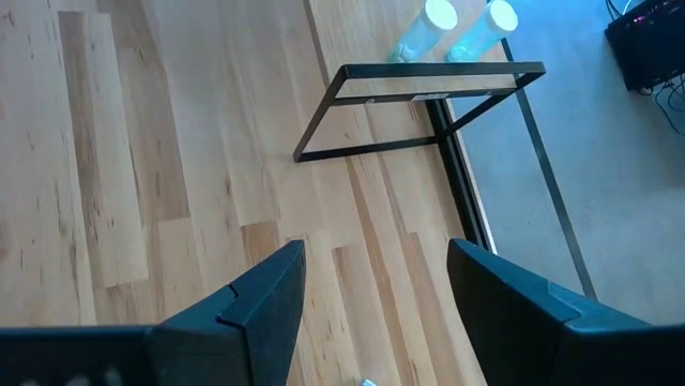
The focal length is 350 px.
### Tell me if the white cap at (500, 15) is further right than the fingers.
yes

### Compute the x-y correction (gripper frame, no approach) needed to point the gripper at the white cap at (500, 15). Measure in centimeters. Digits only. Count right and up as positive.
[10.3, 8.9]

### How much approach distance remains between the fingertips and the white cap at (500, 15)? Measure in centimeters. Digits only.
19.5

